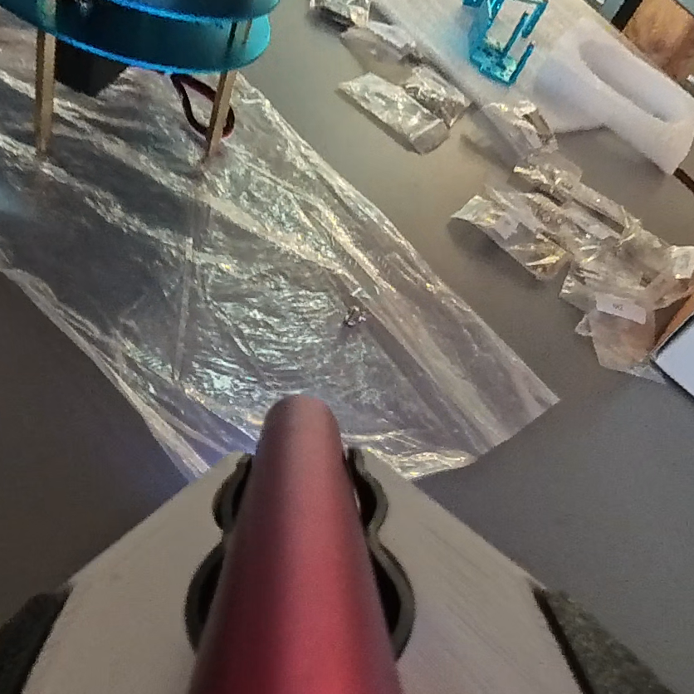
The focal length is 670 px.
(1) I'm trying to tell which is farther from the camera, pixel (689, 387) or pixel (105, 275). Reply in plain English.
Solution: Pixel (689, 387), I'd say.
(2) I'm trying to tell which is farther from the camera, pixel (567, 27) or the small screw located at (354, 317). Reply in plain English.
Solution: Pixel (567, 27), I'd say.
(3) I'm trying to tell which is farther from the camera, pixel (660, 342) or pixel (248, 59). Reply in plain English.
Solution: Pixel (660, 342), I'd say.
